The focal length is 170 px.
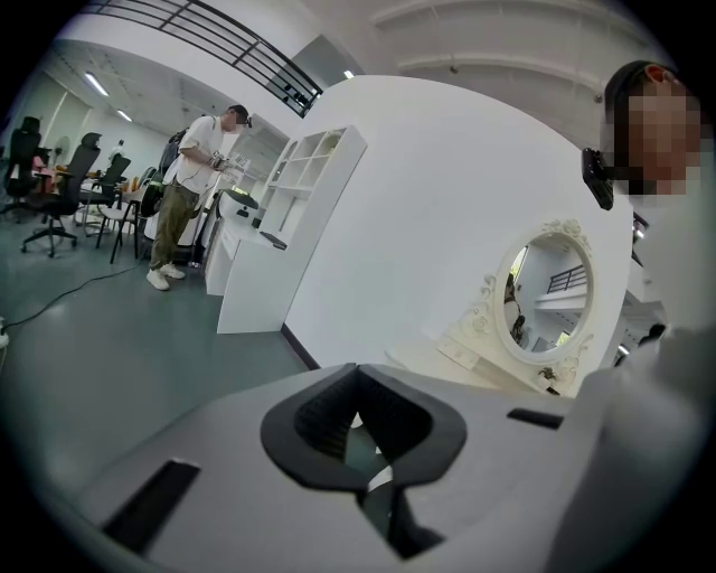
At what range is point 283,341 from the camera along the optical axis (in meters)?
1.36

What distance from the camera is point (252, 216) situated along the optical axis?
6.293ft

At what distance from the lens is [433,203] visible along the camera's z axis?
2.873 feet

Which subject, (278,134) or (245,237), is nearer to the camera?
(245,237)

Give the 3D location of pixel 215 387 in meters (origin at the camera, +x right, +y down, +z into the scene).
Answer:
(-0.764, 0.579, 0.665)

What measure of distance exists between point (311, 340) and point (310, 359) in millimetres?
151

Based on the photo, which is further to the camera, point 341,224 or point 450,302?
point 341,224

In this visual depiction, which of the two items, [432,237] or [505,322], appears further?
[432,237]

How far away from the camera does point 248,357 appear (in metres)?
1.01

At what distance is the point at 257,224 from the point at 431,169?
167.5 cm

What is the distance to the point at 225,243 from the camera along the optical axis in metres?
1.08

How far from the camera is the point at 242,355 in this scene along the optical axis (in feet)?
3.24

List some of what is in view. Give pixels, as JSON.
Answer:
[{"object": "person", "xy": [189, 197]}]

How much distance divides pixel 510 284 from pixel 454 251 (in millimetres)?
318

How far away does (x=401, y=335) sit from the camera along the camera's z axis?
88.3cm

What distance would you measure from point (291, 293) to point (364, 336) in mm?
764

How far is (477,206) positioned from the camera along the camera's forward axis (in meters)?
0.74

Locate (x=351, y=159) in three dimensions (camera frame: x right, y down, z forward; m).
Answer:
(-0.030, -1.026, 1.223)
